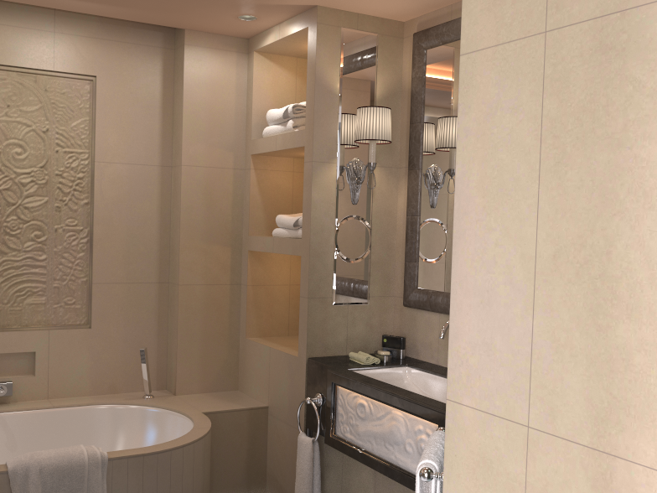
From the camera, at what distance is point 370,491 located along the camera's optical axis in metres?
3.73

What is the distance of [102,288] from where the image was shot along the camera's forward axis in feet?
12.8

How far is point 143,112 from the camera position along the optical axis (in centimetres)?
397

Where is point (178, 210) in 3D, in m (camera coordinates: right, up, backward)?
(-0.80, 0.20, -3.96)

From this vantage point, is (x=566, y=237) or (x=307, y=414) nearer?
(x=566, y=237)

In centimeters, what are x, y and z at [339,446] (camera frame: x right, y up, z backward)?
(5, -85, -315)

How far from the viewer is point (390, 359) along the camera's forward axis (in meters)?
3.46

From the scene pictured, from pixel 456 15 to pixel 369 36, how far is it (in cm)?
44

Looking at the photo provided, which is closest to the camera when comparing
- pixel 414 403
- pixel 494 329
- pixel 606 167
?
pixel 606 167

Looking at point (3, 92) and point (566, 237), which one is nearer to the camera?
point (566, 237)

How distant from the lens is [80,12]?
3776 mm

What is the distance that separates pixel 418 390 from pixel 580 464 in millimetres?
2214

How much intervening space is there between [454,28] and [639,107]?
7.88ft

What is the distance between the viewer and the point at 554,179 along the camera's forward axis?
1.18m

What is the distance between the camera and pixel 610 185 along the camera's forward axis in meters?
1.10

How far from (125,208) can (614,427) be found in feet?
10.7

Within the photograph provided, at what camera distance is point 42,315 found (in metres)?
3.76

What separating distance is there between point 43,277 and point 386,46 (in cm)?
209

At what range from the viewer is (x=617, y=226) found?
108 centimetres

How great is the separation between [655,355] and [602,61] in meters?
0.43

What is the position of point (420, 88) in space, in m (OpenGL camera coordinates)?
(0.43, 0.74, -3.54)

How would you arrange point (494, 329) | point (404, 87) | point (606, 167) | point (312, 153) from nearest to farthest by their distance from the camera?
point (606, 167) < point (494, 329) < point (312, 153) < point (404, 87)
